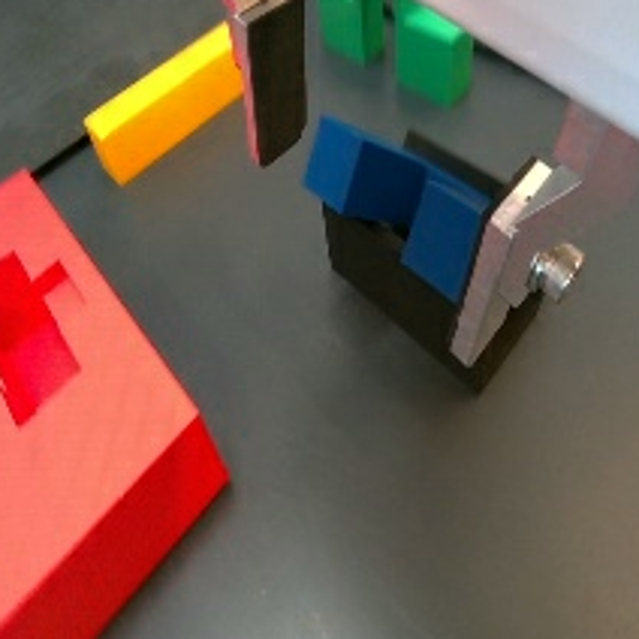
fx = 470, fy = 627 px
I want to know how far the surface at (236, 155) is from the camera.
(A) 0.19 meters
(B) 0.41 meters
B
How much further from the lens than the surface at (519, 22) is the surface at (128, 176)?
(A) 0.51 meters
(B) 0.23 meters
(C) 0.34 meters
C
What's the straight distance from the surface at (519, 22) over to the surface at (215, 459)?
(A) 0.20 meters
(B) 0.44 meters
A
Which is further off, the surface at (37, 381) or the surface at (580, 73)?
(A) the surface at (580, 73)
(B) the surface at (37, 381)
B
Tell me how far into the scene the surface at (215, 459) sits, measured from the camera.
(A) 0.11 meters
(B) 0.23 meters
(C) 0.48 meters
(D) 0.05 meters
B
camera to the surface at (119, 266) distance pls
(A) 0.23 meters
(B) 0.36 meters
B
So how far is the surface at (37, 381) from the surface at (128, 176)?
(A) 0.35 meters
(B) 0.08 meters
(C) 0.16 meters
(D) 0.03 meters
C
Report the point-to-point distance between the surface at (580, 73) and the surface at (119, 266).
(A) 0.35 meters
(B) 0.49 meters
A
